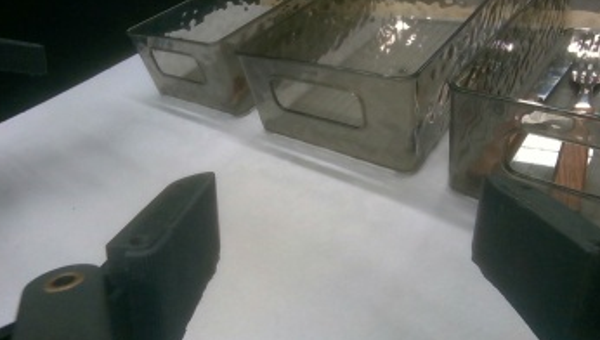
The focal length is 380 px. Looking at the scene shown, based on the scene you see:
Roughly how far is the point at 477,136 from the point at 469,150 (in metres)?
0.013

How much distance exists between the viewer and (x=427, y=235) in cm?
22.3

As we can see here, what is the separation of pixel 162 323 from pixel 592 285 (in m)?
0.071

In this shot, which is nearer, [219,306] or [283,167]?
[219,306]

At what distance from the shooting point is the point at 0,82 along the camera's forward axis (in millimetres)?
490

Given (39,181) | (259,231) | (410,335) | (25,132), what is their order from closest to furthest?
1. (410,335)
2. (259,231)
3. (39,181)
4. (25,132)

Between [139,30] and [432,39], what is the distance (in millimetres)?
321

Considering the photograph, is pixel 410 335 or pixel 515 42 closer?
pixel 410 335

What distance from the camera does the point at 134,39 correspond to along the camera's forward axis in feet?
1.328

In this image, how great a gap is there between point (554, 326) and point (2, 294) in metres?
0.323

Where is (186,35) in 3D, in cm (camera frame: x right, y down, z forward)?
(-13.8, -16.5, 46.4)

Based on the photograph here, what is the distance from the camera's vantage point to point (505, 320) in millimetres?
176

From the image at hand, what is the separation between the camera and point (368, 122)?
0.251 meters

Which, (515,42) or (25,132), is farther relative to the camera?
(25,132)

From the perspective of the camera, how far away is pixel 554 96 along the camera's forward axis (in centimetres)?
28.8

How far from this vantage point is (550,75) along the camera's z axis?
309 mm

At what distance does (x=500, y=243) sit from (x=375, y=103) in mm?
165

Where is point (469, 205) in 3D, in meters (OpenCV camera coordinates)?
(0.106, 0.022, 0.231)

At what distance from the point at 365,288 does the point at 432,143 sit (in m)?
0.120

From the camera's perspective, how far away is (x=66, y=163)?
1.239 ft

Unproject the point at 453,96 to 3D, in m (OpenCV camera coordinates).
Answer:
(0.083, -0.040, 0.200)

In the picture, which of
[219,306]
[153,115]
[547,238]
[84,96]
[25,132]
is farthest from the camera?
[84,96]

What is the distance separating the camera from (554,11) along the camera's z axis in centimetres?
30.9
